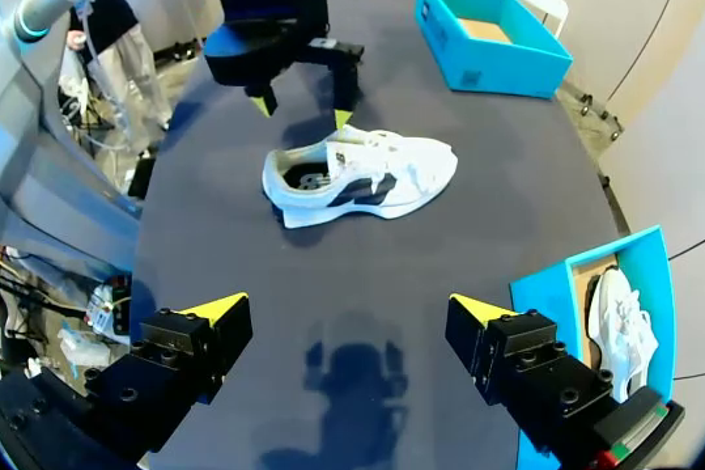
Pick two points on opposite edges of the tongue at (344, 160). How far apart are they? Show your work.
True span ≈ 4.6 cm
Edge pixels: (327, 160), (362, 160)
Apparent span = 362 - 327 = 35 px
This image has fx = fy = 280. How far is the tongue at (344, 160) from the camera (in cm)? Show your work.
Distance from the camera = focal length * true span / apparent span = 280 * 4.6 / 35 = 36.8 cm
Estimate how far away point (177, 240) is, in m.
0.407
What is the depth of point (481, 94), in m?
0.535
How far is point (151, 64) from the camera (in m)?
1.176
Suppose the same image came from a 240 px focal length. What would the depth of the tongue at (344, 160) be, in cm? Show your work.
Distance from the camera = focal length * true span / apparent span = 240 * 4.6 / 35 = 31.5 cm
